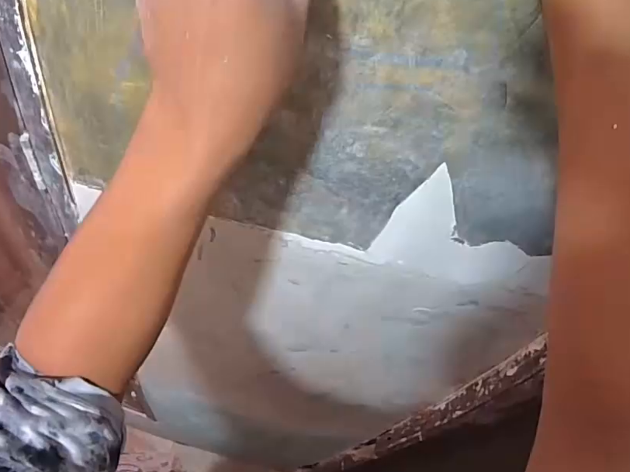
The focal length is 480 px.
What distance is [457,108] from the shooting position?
309 millimetres

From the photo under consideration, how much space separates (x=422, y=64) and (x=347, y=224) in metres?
0.181

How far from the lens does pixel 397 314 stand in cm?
55.8

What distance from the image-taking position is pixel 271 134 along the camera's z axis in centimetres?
35.6

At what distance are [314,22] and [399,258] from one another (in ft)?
0.834

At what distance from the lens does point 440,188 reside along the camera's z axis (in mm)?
375

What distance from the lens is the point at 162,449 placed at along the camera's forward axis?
6.007 feet

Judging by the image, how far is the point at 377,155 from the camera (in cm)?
35.8

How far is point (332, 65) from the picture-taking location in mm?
297

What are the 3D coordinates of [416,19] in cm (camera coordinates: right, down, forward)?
(6.5, -12.5, 26.0)

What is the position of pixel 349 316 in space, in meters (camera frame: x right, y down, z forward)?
(0.043, 0.098, 0.573)

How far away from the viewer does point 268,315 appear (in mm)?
617

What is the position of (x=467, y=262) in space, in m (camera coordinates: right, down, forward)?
(0.148, 0.029, 0.446)

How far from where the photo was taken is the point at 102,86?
34.1 centimetres

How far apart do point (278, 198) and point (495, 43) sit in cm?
23.0
